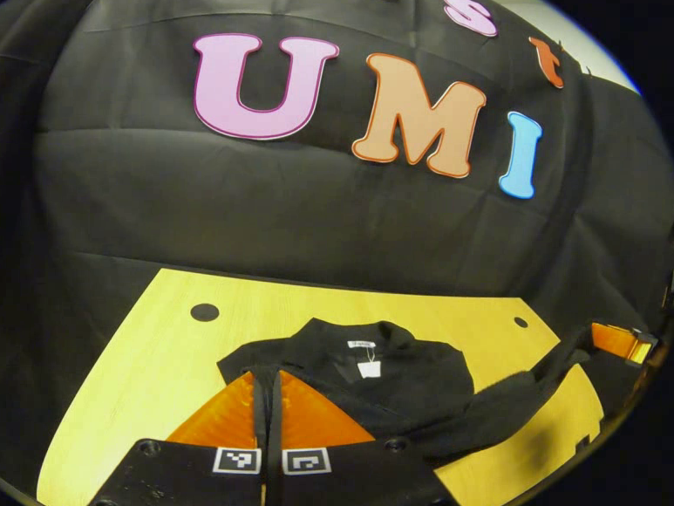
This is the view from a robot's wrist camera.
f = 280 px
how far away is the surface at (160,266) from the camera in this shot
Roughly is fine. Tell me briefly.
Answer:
The surface at (160,266) sits 57 cm from the camera.
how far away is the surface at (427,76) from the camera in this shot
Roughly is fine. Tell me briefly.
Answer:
The surface at (427,76) sits 53 cm from the camera.
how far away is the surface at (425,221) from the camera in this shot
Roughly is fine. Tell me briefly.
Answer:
The surface at (425,221) sits 70 cm from the camera.
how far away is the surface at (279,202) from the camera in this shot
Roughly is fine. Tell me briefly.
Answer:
The surface at (279,202) sits 59 cm from the camera.
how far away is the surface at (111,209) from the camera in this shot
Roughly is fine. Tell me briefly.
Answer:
The surface at (111,209) sits 48 cm from the camera.
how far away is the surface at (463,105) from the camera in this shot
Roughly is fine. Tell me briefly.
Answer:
The surface at (463,105) sits 57 cm from the camera.
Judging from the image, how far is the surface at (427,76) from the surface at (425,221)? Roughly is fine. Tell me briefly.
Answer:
The distance of the surface at (427,76) from the surface at (425,221) is about 43 cm.
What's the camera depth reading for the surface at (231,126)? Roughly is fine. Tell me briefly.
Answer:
The range from the camera to the surface at (231,126) is 50 cm.
